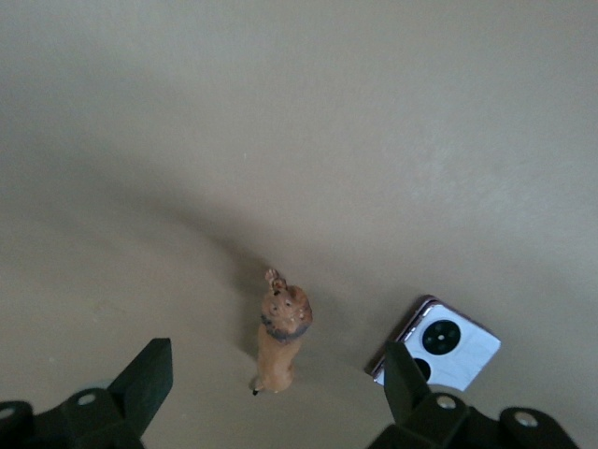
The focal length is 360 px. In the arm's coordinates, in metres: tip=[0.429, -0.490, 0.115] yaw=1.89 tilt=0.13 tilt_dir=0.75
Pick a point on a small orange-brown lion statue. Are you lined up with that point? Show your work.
Small orange-brown lion statue: pixel (279, 331)
Where the gripper would land: (279, 316)
Error right in the picture ≈ 0.000 m
Error up in the picture ≈ -0.010 m
Picture right, in the arm's axes = (cos(yaw), sin(yaw)) = (cos(1.89), sin(1.89)) = (-0.314, 0.949)
Picture up, in the arm's axes = (-sin(yaw), cos(yaw)) = (-0.949, -0.314)
Move = error right * picture right + error up * picture up = 0.000 * (-0.314, 0.949) + (-0.010) * (-0.949, -0.314) = (0.009, 0.003) m
Target = tip + move = (0.429, -0.490) + (0.009, 0.003) = (0.438, -0.487) m
Distance to move = sqrt(0.009^2 + 0.003^2) = 0.009 m
Lined up (within 0.02 m)? 0.009 < 0.02, so yes
